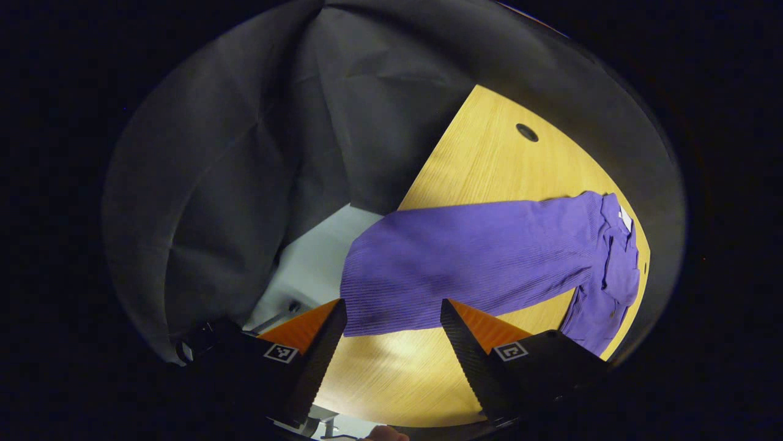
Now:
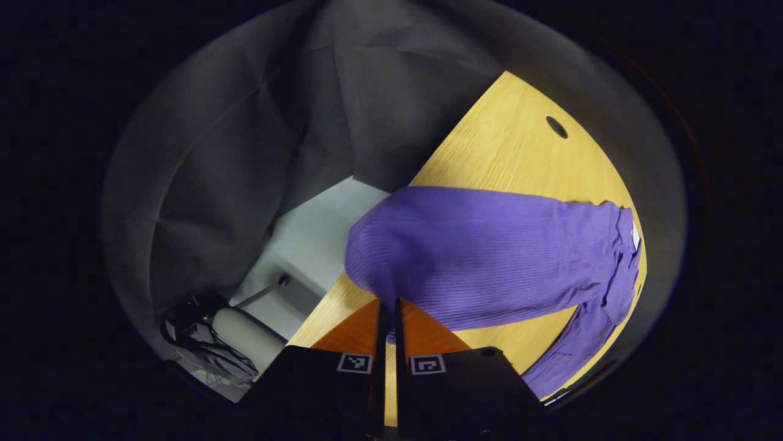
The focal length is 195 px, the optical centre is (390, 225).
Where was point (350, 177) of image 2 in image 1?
[347, 205]
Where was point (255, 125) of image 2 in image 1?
[256, 159]
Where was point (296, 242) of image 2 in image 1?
[302, 270]
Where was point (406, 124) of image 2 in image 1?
[393, 148]
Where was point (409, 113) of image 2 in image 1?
[395, 137]
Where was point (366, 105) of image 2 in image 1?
[354, 134]
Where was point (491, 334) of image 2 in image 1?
hidden
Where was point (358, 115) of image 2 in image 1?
[348, 144]
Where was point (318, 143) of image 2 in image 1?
[313, 174]
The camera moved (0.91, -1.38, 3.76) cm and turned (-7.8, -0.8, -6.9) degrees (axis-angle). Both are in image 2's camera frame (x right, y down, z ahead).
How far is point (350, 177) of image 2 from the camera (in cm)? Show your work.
Match in image 1: (347, 205)
Lens distortion: too large to triangulate
Depth ≈ 87.2 cm
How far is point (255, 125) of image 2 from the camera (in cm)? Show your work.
Match in image 1: (256, 159)
Lens distortion: too large to triangulate
Depth ≈ 30.4 cm
